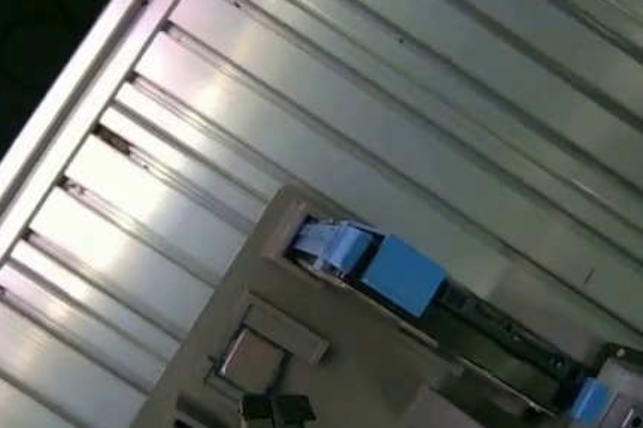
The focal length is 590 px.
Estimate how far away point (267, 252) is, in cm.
35.4
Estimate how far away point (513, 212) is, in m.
0.385
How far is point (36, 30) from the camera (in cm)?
120.3
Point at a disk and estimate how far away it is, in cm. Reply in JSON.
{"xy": [402, 273], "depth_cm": 21.9}
